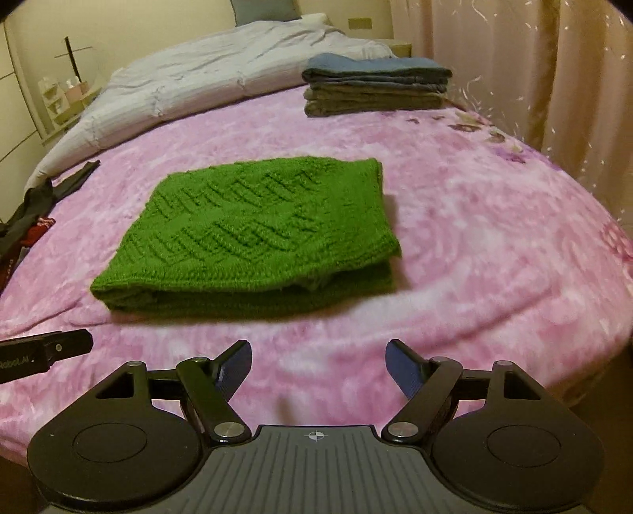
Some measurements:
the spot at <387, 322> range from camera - 0.209 m
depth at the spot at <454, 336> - 0.189 m
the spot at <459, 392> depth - 0.079 m
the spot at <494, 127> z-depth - 0.437 m
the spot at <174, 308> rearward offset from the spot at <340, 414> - 0.071 m
